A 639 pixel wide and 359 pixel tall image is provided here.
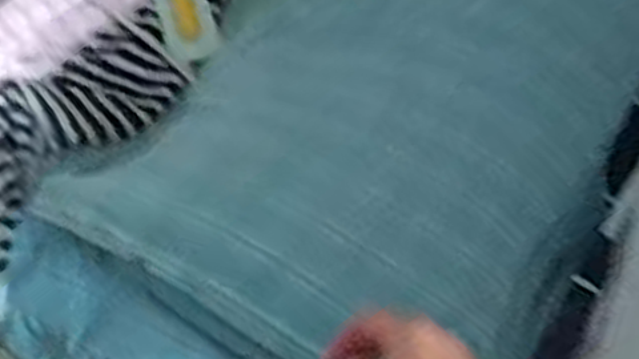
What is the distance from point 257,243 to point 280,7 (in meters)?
0.267

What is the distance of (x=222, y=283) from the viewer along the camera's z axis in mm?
816

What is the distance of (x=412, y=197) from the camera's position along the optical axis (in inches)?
34.34

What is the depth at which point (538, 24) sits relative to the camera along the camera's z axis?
3.324 feet

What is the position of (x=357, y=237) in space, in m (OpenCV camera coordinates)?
(0.030, 0.048, 0.845)

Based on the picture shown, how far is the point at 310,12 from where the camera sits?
96.9 centimetres

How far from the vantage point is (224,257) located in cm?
82.9

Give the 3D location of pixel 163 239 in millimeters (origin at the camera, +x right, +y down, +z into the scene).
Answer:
(-132, 51, 838)

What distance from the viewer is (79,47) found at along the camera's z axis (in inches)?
38.63

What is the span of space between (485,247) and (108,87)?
1.297 ft

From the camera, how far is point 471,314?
0.860m

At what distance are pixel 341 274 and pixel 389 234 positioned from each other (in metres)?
0.056

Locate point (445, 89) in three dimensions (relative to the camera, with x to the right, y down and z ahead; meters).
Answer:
(0.112, -0.082, 0.937)

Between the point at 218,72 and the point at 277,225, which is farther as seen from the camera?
the point at 218,72

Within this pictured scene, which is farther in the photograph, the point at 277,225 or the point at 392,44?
the point at 392,44

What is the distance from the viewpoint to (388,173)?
0.877m

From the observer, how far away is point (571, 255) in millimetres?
942

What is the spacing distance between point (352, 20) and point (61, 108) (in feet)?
0.955

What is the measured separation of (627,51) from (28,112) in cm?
58.0

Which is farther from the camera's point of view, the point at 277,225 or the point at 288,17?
the point at 288,17

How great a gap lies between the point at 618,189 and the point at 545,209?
103 millimetres
